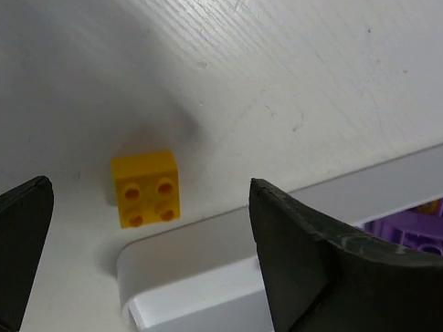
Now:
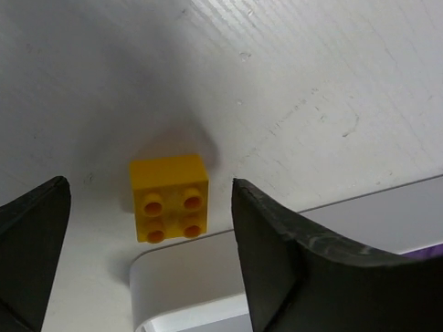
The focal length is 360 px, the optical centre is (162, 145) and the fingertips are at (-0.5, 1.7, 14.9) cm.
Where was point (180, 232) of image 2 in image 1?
[157, 216]
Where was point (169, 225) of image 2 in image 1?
[146, 210]
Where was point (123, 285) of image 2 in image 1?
[112, 275]
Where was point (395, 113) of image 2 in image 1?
[333, 109]
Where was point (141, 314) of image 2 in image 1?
[126, 295]
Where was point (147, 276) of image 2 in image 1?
[132, 262]
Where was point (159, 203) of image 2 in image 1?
[136, 190]
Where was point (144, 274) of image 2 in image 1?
[129, 260]
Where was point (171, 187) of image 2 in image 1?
[147, 177]
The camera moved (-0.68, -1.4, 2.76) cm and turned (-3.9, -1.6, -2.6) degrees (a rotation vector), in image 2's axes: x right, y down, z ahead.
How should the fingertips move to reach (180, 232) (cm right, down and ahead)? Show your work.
In image 1: (157, 216)
Lens distortion: small
Corrected for the turn = (157, 216) rotated by (3.9, 1.6, 2.6) degrees = (164, 191)
Shift in y = 191 - 232 = -41 px
Pixels from centre = 191 - 145 = 46 px
Depth = (focal length × move down - pixels from centre × move ahead) / shift = (360 × (-1.4) - 46 × 2.76) / (-41) = (-504 - 126.96) / (-41) = -630.96 / (-41) = 15.4 cm
Right of the camera = (x - centre x) × depth / focal length = (180 - 162) × 15.4 / 360 = 0.8 cm
Down from the camera = (y - centre y) × depth / focal length = (232 - 145) × 15.4 / 360 = 3.7 cm
From the fingertips = (right, down, depth) - fingertips = (0.8, 3.7, 15.4) - (-0.5, 1.7, 14.9) = (1.3, 2.0, 0.5) cm
Between the fingers? maybe
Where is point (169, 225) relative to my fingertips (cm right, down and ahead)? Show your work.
In image 1: (146, 210)
Lens distortion: small
Corrected for the turn = (146, 210) rotated by (3.9, 1.6, 2.6) degrees = (154, 184)
Shift in y = 184 - 225 = -41 px
Pixels from centre = 184 - 145 = 39 px
Depth = (focal length × move down - pixels from centre × move ahead) / shift = (360 × (-1.4) - 39 × 2.76) / (-41) = (-504 - 107.64) / (-41) = -611.64 / (-41) = 14.9 cm
Right of the camera = (x - centre x) × depth / focal length = (169 - 162) × 14.9 / 360 = 0.3 cm
Down from the camera = (y - centre y) × depth / focal length = (225 - 145) × 14.9 / 360 = 3.3 cm
From the fingertips = (right, down, depth) - fingertips = (0.3, 3.3, 14.9) - (-0.5, 1.7, 14.9) = (0.8, 1.6, 0.0) cm
Between the fingers? maybe
